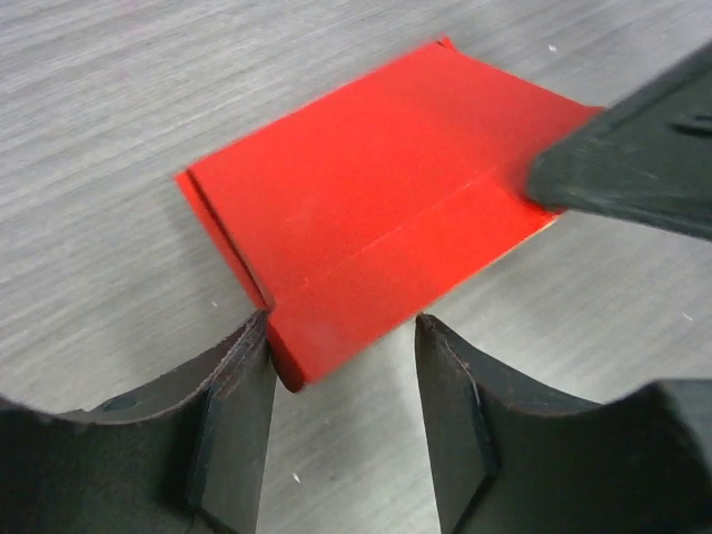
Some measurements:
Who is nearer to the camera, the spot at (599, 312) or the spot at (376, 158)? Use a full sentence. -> Between the spot at (599, 312) and the spot at (376, 158), the lens is nearest to the spot at (376, 158).
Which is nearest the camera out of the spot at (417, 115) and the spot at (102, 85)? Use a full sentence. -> Of the spot at (417, 115) and the spot at (102, 85), nearest the camera position is the spot at (417, 115).
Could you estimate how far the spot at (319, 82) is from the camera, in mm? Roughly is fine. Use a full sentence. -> The distance between the lens and the spot at (319, 82) is 209 mm.
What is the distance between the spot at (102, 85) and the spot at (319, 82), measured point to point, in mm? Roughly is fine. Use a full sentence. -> The spot at (102, 85) and the spot at (319, 82) sit about 97 mm from each other.
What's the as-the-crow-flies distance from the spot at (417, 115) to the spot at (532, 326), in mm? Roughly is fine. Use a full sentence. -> Between the spot at (417, 115) and the spot at (532, 326), the distance is 110 mm.
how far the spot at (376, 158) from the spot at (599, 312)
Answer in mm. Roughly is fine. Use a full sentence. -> The spot at (376, 158) and the spot at (599, 312) sit about 138 mm from each other.
